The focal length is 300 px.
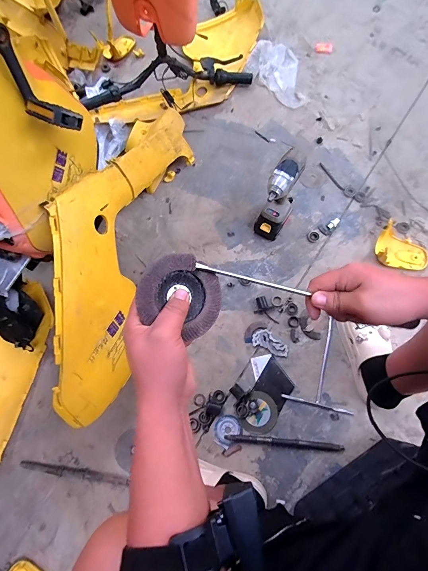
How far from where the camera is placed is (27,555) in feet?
2.367

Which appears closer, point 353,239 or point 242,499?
point 242,499

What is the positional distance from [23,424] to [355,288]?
91.5 cm

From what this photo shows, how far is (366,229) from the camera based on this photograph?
3.160 feet

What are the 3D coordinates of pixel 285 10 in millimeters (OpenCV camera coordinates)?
(321, -1242, 1365)

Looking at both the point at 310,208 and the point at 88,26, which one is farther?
the point at 88,26

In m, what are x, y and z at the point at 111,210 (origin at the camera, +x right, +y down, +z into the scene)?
(-0.234, -0.173, 0.693)

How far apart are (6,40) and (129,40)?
1.096 m

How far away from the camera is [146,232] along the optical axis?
988mm

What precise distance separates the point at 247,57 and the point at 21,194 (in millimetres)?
1073

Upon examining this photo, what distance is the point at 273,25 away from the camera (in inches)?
52.00

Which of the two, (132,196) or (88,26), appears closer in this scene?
(132,196)

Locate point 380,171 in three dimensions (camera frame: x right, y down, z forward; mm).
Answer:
(575, -395, 1042)

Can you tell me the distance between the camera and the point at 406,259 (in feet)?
3.004

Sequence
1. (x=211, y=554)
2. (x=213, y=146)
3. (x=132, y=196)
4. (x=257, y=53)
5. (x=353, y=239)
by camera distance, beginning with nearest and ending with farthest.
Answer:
1. (x=211, y=554)
2. (x=132, y=196)
3. (x=353, y=239)
4. (x=213, y=146)
5. (x=257, y=53)

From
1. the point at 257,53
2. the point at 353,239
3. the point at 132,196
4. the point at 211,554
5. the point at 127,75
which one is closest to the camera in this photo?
the point at 211,554

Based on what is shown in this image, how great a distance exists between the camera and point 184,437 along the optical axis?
28.9cm

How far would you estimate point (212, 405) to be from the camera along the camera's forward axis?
79.1cm

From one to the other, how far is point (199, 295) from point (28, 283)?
766mm

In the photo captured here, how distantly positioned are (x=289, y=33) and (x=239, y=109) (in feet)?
1.620

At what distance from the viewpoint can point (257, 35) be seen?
1228 millimetres

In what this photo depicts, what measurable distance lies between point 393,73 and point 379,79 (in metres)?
0.070

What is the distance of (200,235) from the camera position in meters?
0.972
